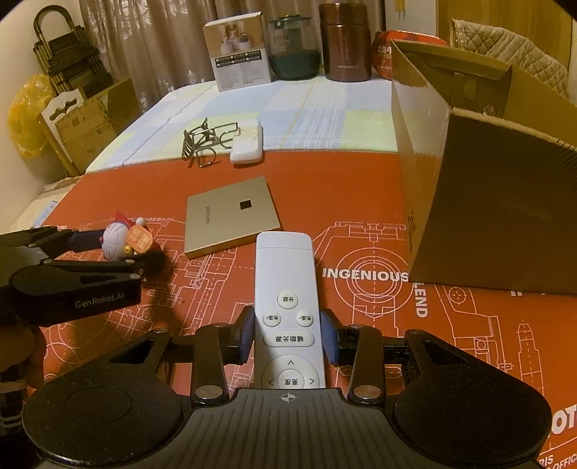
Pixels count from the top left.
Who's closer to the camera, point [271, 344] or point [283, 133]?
Point [271, 344].
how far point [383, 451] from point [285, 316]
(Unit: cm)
10.1 centimetres.
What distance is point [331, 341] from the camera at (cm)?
10.5 centimetres.
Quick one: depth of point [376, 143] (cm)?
31.8 centimetres.
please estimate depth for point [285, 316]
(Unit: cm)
13.7 centimetres.
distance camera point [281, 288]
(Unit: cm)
14.7 centimetres.
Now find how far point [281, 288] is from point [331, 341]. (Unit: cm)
5.0 centimetres.
